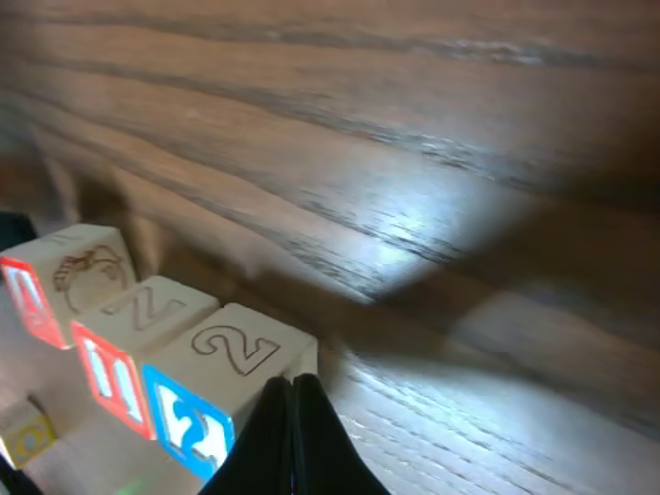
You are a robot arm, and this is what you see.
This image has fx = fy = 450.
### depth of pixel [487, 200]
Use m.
approximately 0.072 m

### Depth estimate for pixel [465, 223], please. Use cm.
approximately 7.5 cm

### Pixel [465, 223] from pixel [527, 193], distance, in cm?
approximately 1.1 cm

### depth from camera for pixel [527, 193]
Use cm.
approximately 6.8 cm

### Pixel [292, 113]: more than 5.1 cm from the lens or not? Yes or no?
yes

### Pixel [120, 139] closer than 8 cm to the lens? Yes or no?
no

